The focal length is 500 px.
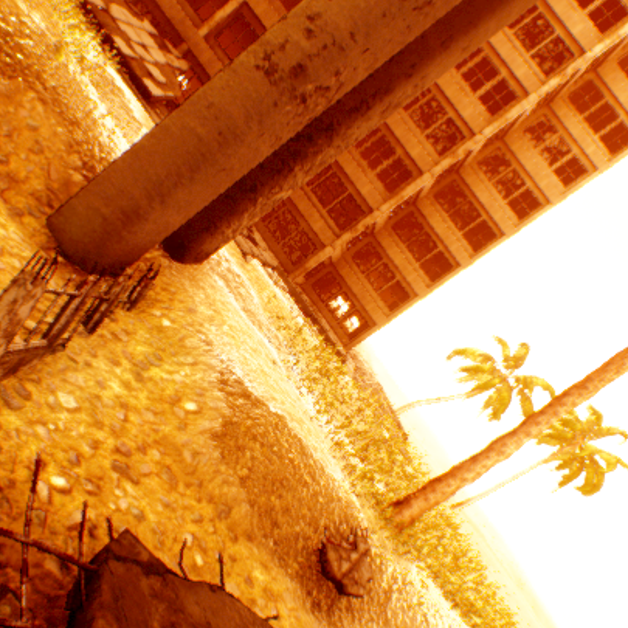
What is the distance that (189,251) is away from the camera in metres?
11.0

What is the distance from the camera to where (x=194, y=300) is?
35.1 feet

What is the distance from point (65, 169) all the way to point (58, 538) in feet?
24.8

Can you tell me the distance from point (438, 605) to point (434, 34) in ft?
38.5

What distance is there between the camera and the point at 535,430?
11.1 metres

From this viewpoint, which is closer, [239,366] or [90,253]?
[90,253]

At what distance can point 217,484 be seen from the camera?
710cm

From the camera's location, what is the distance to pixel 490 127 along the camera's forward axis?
2598 centimetres

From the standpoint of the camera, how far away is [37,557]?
3664 millimetres

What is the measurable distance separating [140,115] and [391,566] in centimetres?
1424

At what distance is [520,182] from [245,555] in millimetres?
31710

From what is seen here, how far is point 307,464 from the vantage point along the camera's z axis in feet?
28.3

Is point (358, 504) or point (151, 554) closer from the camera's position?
point (151, 554)

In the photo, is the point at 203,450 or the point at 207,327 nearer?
the point at 203,450

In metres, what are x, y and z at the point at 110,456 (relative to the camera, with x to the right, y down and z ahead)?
(-2.44, 1.72, 5.63)

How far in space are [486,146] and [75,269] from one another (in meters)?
27.8

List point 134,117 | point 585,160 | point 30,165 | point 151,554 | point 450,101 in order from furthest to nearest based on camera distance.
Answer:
point 585,160 > point 450,101 > point 134,117 > point 30,165 > point 151,554

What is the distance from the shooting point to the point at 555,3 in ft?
85.2

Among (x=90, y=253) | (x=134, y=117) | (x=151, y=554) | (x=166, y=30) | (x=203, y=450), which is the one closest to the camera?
(x=151, y=554)

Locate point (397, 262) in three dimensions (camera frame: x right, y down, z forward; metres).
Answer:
(4.94, -2.95, 31.16)

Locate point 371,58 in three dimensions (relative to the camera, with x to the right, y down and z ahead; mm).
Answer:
(874, -4079, 8499)

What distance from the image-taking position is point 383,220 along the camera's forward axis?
95.0 feet

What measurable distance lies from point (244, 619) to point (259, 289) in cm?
1193
